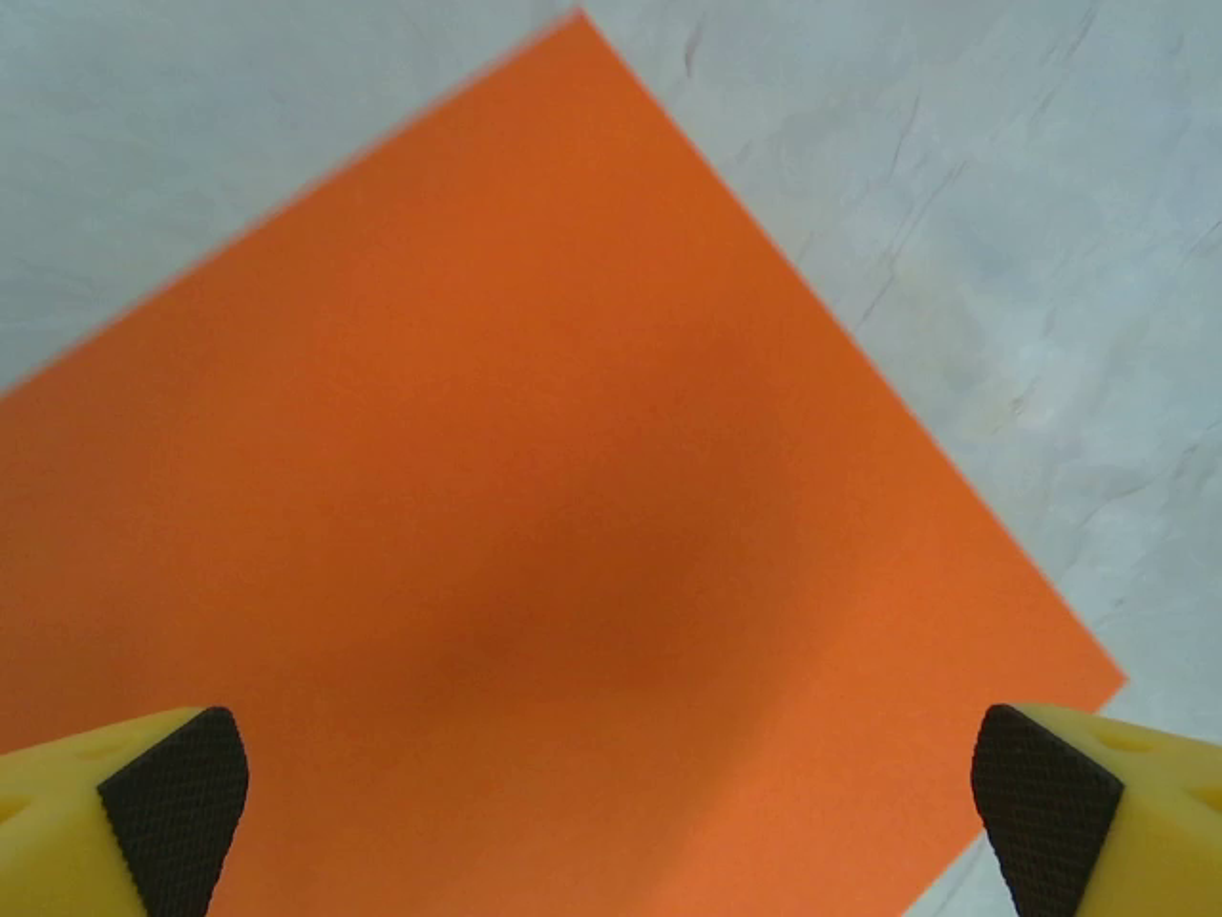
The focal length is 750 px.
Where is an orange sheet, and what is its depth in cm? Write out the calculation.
Location: (592, 602)
Opposite edges: (244, 823), (846, 336)
Apparent span = √((846 − 244)² + (823 − 336)²) = 774 px
Physical span ≈ 15.3 cm
Depth = focal length × physical span ÷ apparent span = 750 × 15.3 ÷ 774 = 14.8 cm
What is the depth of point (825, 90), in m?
0.169
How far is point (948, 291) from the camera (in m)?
0.167
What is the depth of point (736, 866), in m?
0.146
